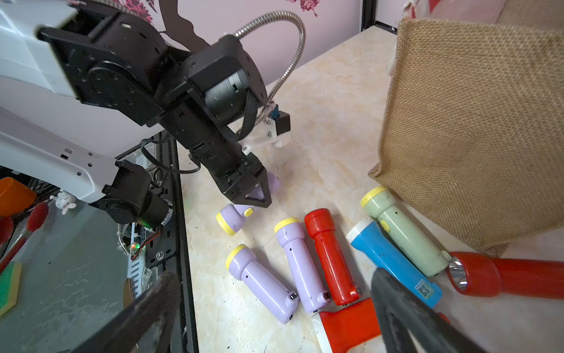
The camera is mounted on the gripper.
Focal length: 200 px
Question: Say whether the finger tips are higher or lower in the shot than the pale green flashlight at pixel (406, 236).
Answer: Lower.

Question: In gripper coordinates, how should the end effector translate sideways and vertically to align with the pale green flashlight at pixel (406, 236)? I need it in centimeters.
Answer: Right by 17.8 cm and down by 10.8 cm.

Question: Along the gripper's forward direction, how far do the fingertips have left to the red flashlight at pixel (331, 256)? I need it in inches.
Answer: Around 5.4 in.

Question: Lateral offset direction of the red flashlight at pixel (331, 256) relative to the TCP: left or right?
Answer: Right.

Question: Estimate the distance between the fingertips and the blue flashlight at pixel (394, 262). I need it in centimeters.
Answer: Around 23.4 cm.

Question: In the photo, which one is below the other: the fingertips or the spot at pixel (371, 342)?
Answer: The spot at pixel (371, 342).

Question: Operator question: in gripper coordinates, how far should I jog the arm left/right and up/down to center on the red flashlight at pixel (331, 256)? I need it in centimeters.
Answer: Right by 7.8 cm and down by 14.1 cm.

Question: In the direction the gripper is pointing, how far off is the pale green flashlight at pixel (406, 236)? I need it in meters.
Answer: Around 0.143 m.

